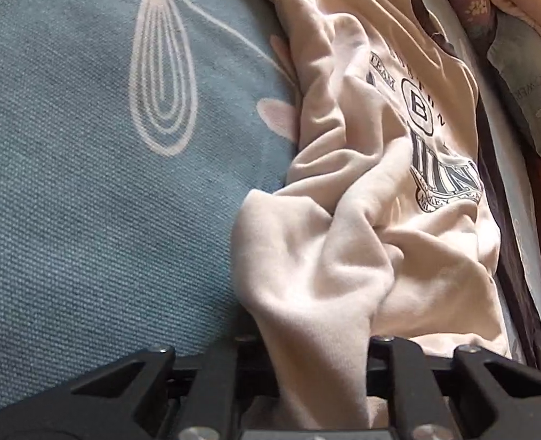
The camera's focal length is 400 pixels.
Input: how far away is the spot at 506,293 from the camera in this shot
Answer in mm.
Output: 445 millimetres
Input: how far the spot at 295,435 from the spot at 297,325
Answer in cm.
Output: 4.7 centimetres
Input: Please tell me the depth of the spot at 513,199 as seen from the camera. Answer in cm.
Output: 67.7 centimetres
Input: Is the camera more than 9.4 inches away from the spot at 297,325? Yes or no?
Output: No
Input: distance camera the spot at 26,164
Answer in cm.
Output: 9.7 centimetres
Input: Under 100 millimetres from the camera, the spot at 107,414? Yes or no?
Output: Yes
